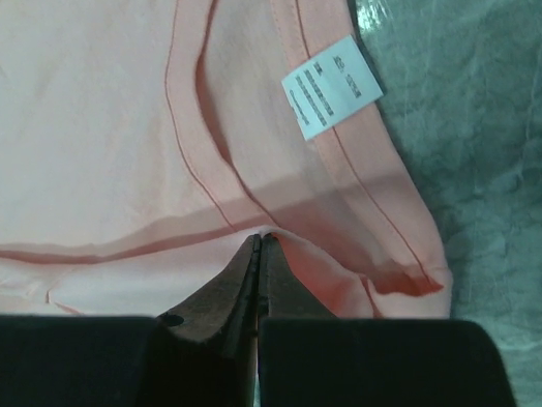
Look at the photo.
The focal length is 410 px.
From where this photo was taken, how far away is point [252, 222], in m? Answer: 0.202 m.
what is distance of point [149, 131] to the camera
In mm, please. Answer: 208 mm.
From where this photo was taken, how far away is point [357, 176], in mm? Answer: 165 mm.
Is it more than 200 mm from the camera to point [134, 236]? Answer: Yes.
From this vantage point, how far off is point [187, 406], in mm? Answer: 47 mm.
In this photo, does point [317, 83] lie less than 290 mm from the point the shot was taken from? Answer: Yes.
